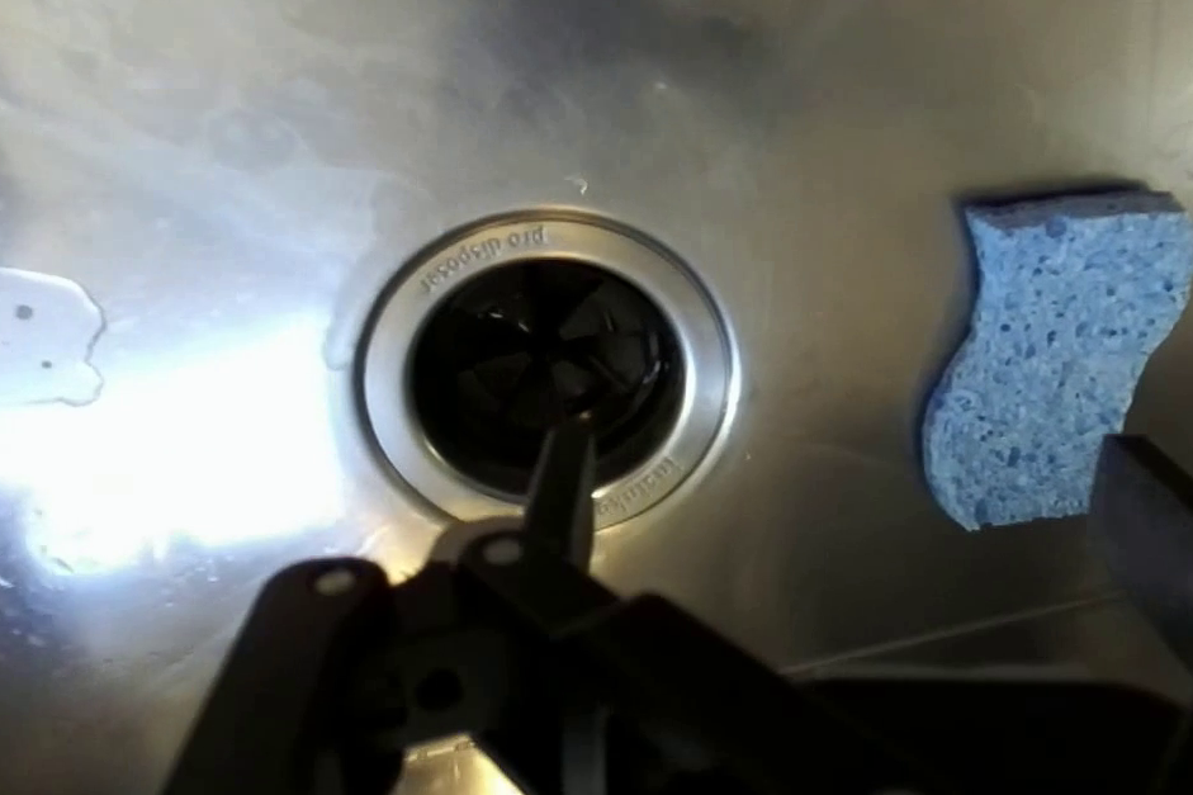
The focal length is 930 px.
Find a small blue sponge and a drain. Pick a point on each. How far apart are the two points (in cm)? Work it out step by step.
Small blue sponge: at (1085, 259), depth ~ 27.9 cm
Drain: at (544, 326), depth ~ 32.1 cm
Gap across the image ~ 16.9 cm
Depth gap = 32.1 - 27.9 = 4.2 cm
Distance = sqrt(gap across the image**2 + depth gap**2) = sqrt(16.9**2 + 4.2**2) = 17.4 cm
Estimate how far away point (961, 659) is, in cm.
36.5
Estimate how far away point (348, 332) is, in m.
0.275
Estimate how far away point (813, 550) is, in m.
0.342
